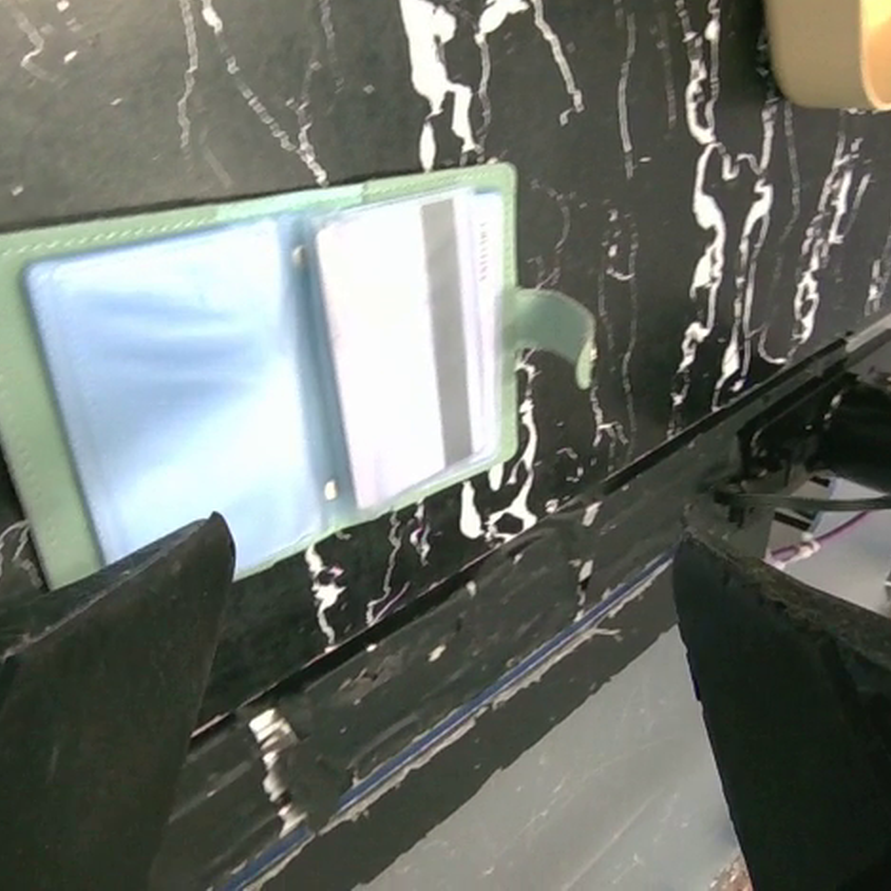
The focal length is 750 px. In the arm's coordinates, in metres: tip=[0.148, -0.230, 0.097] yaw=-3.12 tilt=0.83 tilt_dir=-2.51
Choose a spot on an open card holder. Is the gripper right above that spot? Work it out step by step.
Open card holder: at (6, 341)
Where the gripper would land: (267, 422)
Offset right in the picture ≈ -0.055 m
Offset up in the picture ≈ 0.033 m
Picture right, in the arm's axes = (cos(yaw), sin(yaw)) = (cos(-3.12), sin(-3.12)) = (-1.000, -0.022)
Picture up, in the arm's axes = (-sin(yaw), cos(yaw)) = (0.022, -1.000)
Move = offset right × picture right + offset up × picture up = -0.055 × (-1.000, -0.022) + 0.033 × (0.022, -1.000) = (0.056, -0.032) m
Goal = tip + move = (0.148, -0.230) + (0.056, -0.032) = (0.204, -0.262) m
Distance to move = √(0.056² + (-0.032)²) = 0.064 m
Lined up (within 0.02 m)? 0.064 ≥ 0.02, so no
